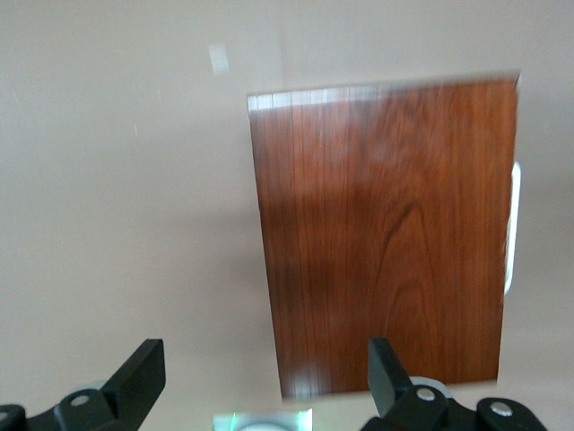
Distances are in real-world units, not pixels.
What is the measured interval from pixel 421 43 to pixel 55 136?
575 mm

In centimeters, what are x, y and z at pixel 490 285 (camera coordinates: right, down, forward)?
(21.7, 7.1, 37.3)

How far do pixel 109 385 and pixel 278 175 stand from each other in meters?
0.253

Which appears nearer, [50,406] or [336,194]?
[336,194]

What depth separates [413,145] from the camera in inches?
13.25

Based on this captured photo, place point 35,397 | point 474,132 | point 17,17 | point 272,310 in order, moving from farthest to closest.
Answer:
point 35,397 > point 17,17 > point 272,310 > point 474,132

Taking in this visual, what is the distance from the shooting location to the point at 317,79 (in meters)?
0.518

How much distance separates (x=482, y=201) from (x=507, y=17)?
0.331m

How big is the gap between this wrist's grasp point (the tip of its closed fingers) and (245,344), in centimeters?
49.8

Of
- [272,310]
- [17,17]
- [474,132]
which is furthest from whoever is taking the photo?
[17,17]

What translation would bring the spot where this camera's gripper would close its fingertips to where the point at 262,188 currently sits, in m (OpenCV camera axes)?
(-0.017, -0.093, 0.183)

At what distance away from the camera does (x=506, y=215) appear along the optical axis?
1.159ft

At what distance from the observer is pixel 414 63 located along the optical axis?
513 mm

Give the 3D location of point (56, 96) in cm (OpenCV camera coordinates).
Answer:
(-35.6, -18.7, 52.4)

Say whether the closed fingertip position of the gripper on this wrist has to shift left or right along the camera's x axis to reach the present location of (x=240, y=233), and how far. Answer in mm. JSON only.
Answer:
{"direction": "left", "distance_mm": 71}

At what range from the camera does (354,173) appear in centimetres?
34.3

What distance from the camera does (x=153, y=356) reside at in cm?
14.0

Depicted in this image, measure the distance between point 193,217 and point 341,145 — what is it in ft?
1.051

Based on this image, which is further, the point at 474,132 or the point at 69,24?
the point at 69,24

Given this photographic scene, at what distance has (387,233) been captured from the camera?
0.359 m

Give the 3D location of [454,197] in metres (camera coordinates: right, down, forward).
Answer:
(0.166, -0.022, 0.349)

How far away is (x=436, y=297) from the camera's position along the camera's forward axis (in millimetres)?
377

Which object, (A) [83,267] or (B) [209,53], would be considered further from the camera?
(A) [83,267]

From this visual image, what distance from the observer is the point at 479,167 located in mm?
341

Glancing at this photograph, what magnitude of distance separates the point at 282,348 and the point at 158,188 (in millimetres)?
328

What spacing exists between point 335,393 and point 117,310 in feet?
1.364

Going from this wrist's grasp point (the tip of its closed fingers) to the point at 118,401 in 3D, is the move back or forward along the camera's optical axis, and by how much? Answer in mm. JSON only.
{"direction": "back", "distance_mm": 50}
